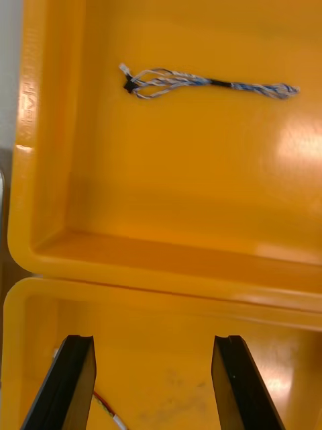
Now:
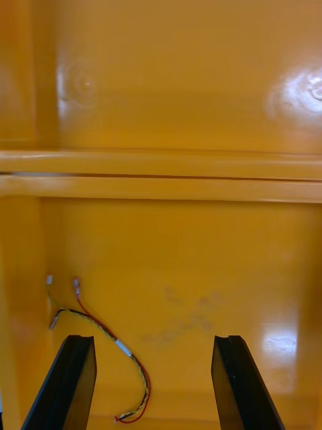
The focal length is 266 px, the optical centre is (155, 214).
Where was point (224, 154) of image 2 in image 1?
[236, 256]
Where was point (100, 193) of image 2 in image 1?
[127, 304]
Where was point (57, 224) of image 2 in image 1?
[71, 303]
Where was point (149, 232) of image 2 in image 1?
[158, 318]
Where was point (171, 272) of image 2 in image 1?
[174, 356]
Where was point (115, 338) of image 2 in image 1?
[113, 414]
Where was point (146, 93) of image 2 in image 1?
[172, 196]
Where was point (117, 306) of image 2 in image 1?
[118, 383]
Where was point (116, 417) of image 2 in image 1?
out of view
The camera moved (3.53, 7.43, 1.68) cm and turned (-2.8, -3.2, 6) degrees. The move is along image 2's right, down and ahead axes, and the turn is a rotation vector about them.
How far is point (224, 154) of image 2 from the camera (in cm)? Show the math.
Match in image 1: (236, 256)
Lens distortion: small
Without the rotation = (236, 256) rotated by (2.8, 3.2, -6) degrees = (255, 234)
Shift in y = 234 − 154 = 80 px
Pixels from centre = 234 − 214 = 20 px
Depth = (focal length × move down − pixels from centre × move ahead) / shift = (266 × 7.43 − 20 × 1.68) / 80 = (1976.38 − 33.6) / 80 = 1942.78 / 80 = 24.3 cm
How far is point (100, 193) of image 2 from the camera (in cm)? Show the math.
Match in image 1: (127, 304)
Lens distortion: small
Without the rotation = (127, 304) rotated by (2.8, 3.2, -6) degrees = (151, 291)
Shift in y = 291 − 193 = 98 px
Pixels from centre = 291 − 214 = 77 px
Depth = (focal length × move down − pixels from centre × move ahead) / shift = (266 × 7.43 − 77 × 1.68) / 98 = (1976.38 − 129.36) / 98 = 1847.02 / 98 = 18.8 cm
